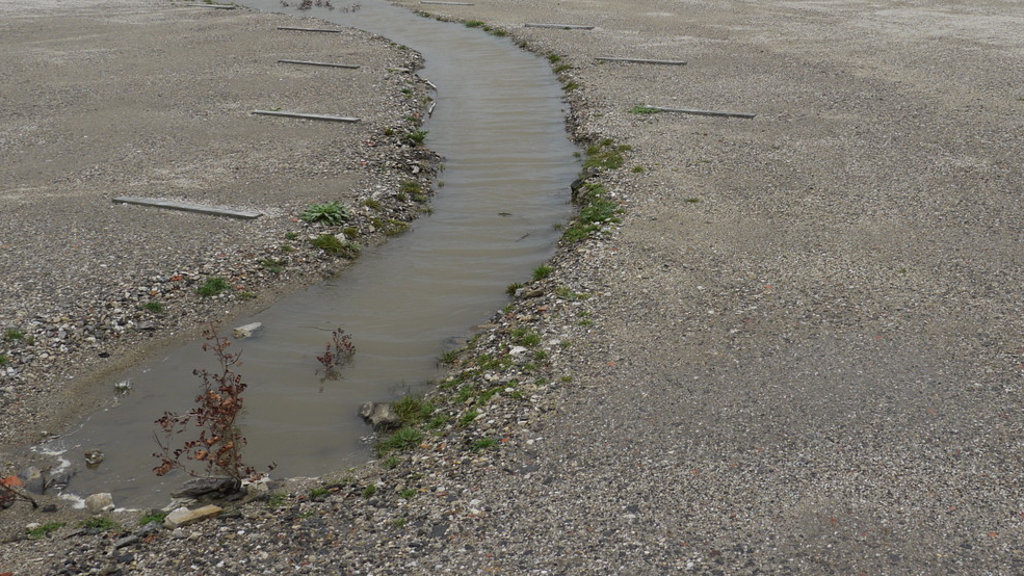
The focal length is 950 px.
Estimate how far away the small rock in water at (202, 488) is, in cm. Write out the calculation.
Edge pixels: (172, 492), (240, 489)
Actual size ≈ 31.7 cm
Size in the image = √((240 - 172)² + (492 - 489)²) = 68 px
Distance = focal length · actual size / size in the image = 950 · 31.7 / 68 = 442.9 cm
